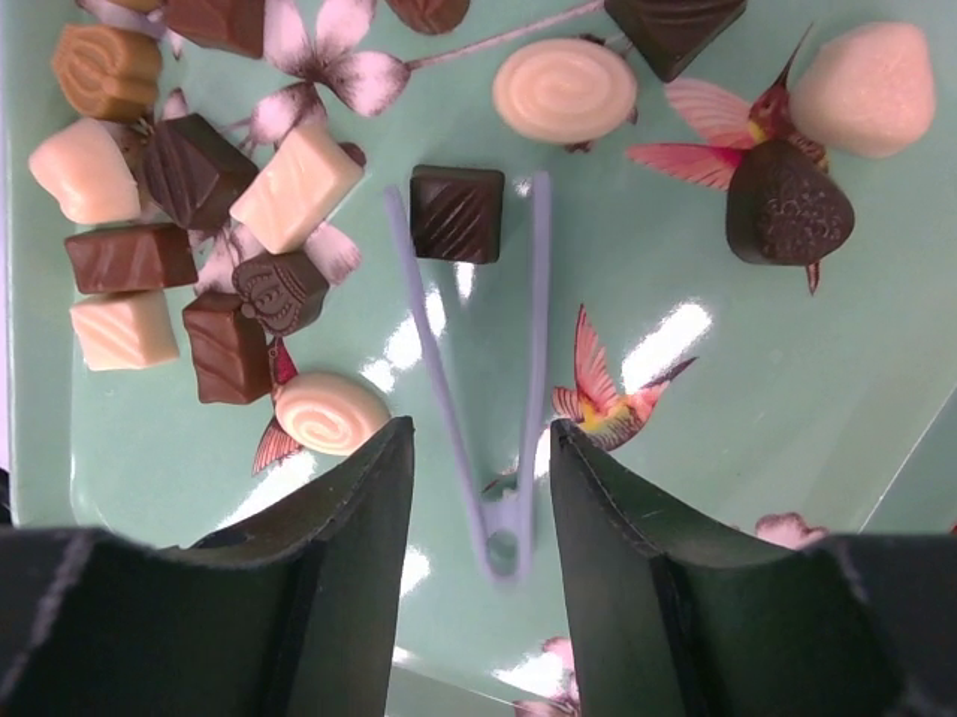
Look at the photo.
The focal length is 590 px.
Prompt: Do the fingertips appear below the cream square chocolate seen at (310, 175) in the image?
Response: yes

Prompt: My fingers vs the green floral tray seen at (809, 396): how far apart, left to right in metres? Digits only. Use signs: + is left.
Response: -0.103

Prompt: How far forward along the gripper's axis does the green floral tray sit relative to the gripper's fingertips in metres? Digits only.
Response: 0.025

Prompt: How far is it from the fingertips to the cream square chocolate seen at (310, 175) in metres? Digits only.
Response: 0.086

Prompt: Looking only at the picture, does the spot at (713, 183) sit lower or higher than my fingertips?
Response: higher

